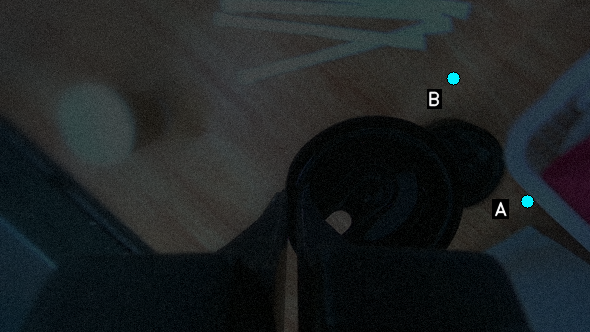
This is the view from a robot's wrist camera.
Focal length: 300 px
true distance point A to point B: 6.6 inches
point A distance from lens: 13.4 inches
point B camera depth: 12.8 inches
